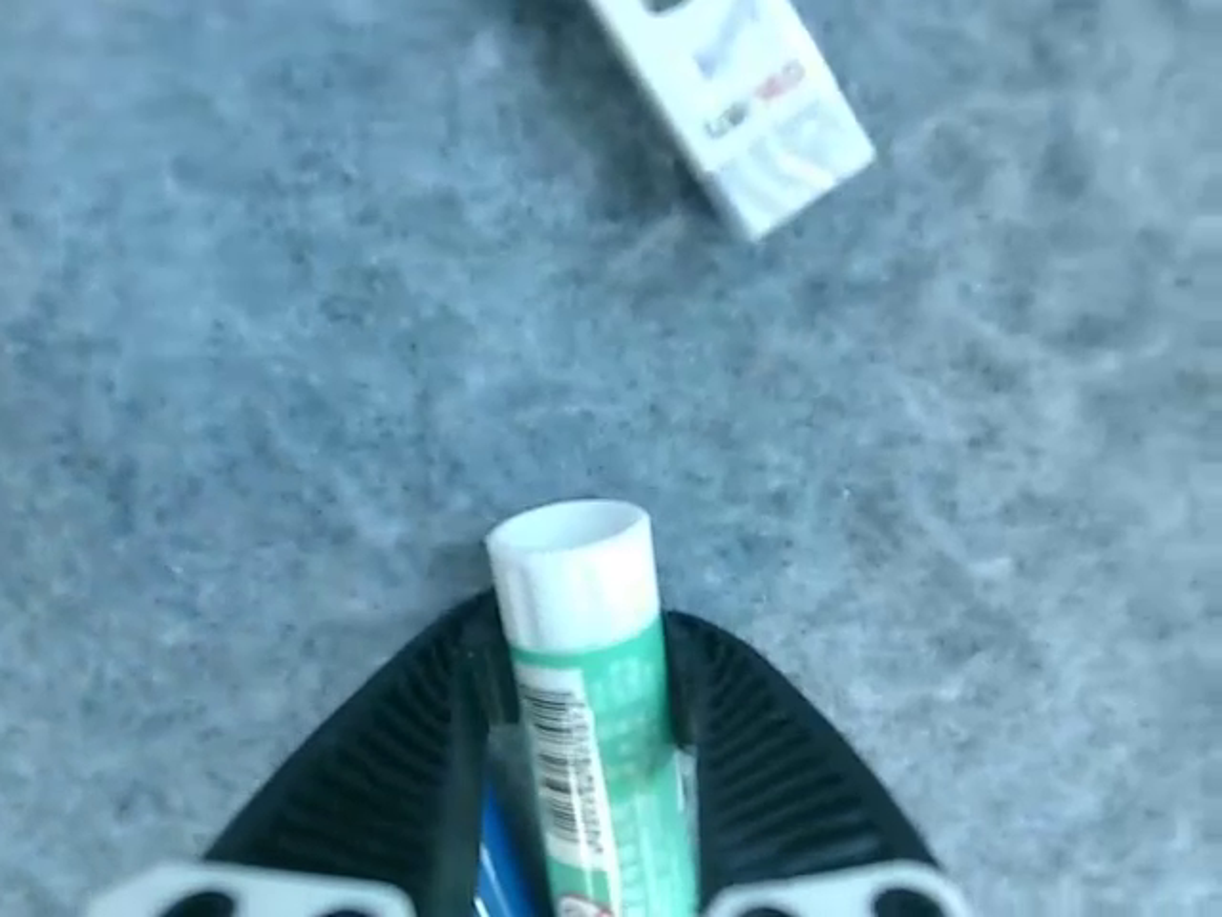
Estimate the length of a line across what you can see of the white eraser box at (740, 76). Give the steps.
True size ≈ 1.6 cm
Opposite edges: (666, 124), (808, 34)
Size in the image = √((808 - 666)² + (124 - 34)²) = 168 px
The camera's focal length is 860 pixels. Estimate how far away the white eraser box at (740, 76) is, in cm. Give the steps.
Distance = focal length · true size / size in the image = 860 · 1.6 / 168 = 8.2 cm
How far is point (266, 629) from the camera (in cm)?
11.6
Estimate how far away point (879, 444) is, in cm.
11.1
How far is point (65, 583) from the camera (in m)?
0.114
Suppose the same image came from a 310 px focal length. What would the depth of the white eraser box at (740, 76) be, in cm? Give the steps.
Distance = focal length · true size / size in the image = 310 · 1.6 / 168 = 3.0 cm
